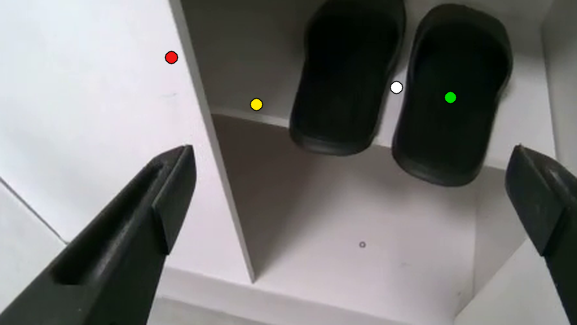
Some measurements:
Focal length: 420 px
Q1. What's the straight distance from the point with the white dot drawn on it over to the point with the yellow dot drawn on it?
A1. 135 mm

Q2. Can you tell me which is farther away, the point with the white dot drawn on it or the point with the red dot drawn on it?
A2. the point with the white dot drawn on it

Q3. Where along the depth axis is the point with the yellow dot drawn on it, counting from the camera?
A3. 401 mm

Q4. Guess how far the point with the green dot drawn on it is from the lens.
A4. 362 mm

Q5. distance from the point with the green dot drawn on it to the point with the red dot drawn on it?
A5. 232 mm

